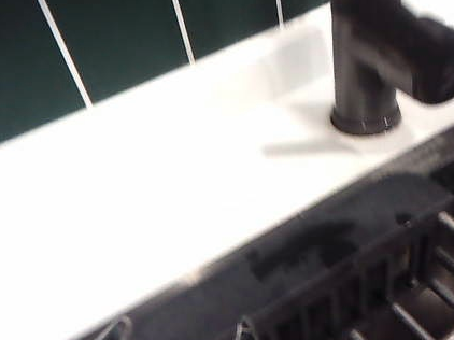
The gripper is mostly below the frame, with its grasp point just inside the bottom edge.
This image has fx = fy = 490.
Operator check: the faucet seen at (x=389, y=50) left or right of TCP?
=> Right
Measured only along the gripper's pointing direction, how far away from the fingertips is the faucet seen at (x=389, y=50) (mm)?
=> 193mm
